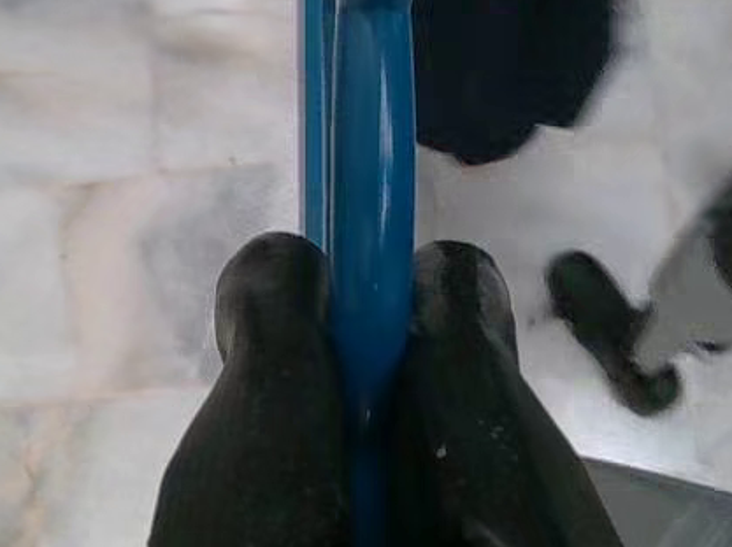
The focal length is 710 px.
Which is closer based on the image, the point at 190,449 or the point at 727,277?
the point at 190,449

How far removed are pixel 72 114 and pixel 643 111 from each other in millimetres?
677

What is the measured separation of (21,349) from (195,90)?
0.36 metres

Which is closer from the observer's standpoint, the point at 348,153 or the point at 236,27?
the point at 348,153

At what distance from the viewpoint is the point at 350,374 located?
3.10 inches

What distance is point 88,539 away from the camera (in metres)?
0.72

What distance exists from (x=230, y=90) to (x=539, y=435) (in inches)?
32.06

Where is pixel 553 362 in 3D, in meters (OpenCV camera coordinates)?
(0.199, 0.095, 0.775)

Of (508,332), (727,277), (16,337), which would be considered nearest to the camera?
(508,332)

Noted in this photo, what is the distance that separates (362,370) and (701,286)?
49.5 cm

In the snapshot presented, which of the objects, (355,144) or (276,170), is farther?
(276,170)

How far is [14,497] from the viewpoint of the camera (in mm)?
741

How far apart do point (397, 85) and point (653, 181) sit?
0.83m

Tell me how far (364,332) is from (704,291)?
498mm

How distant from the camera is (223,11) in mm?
843

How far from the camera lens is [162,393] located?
30.35 inches

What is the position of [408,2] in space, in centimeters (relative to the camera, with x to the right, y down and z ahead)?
(0.5, -3.1, 8.2)

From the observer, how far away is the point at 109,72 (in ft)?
2.69

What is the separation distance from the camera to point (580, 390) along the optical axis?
0.77m

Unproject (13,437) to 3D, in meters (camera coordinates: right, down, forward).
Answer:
(-0.392, 0.184, 0.747)

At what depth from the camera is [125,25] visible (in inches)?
32.67

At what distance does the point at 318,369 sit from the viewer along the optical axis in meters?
0.07

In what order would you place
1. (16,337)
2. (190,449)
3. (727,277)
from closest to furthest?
1. (190,449)
2. (727,277)
3. (16,337)
